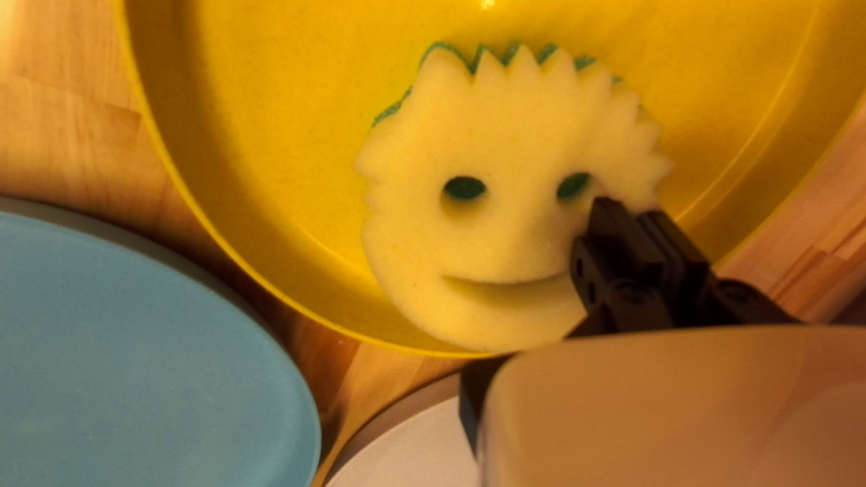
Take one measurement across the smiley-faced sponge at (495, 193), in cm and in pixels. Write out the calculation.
Real span ≈ 9.3 cm
Edge pixels: (411, 321), (579, 68)
Apparent span = sqrt((579 - 411)^2 + (321 - 68)^2) = 304 px
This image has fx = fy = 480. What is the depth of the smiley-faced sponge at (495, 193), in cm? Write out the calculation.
Distance from the camera = focal length * real span / apparent span = 480 * 9.3 / 304 = 14.7 cm
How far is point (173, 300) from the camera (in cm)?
19.2
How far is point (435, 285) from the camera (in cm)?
15.6
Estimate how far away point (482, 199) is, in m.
0.15
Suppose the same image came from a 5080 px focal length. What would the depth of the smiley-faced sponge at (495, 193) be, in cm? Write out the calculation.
Distance from the camera = focal length * real span / apparent span = 5080 * 9.3 / 304 = 155.4 cm
